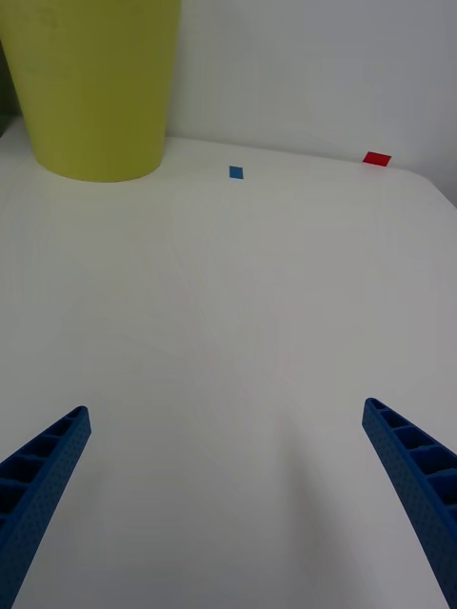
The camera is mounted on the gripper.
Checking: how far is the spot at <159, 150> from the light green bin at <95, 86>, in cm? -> Looks like 11.9 cm.
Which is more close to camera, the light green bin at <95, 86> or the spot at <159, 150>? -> The light green bin at <95, 86> is closer.
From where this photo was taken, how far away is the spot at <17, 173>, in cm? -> Close to 43.3 cm.
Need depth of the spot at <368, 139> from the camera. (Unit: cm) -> Roughly 58.0 cm.
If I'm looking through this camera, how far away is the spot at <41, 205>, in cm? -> 39.2 cm, roughly.
